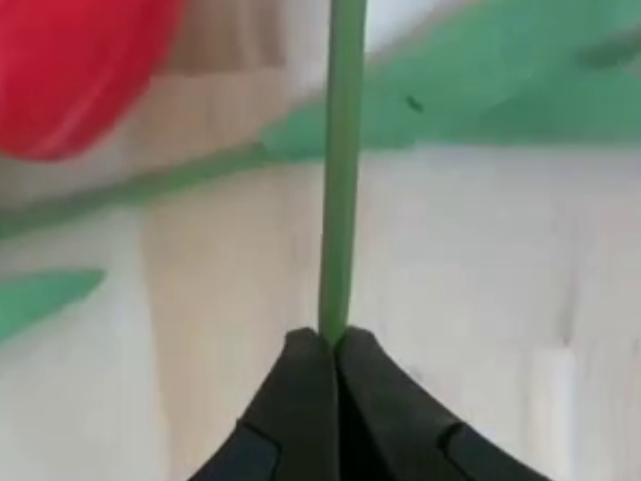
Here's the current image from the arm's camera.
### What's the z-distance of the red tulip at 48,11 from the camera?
0.101 meters

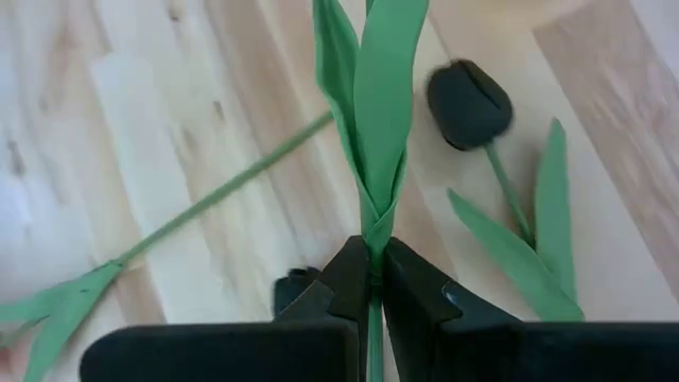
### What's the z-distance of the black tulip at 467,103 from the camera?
0.160 meters

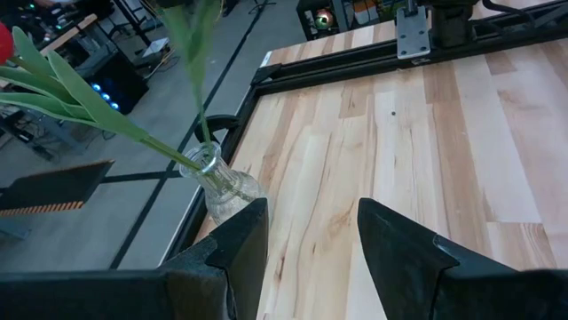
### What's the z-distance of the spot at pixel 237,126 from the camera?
0.543 meters

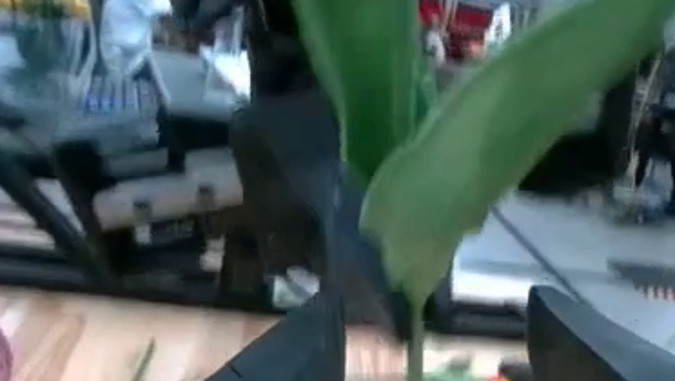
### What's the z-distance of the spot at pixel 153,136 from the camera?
0.195 meters

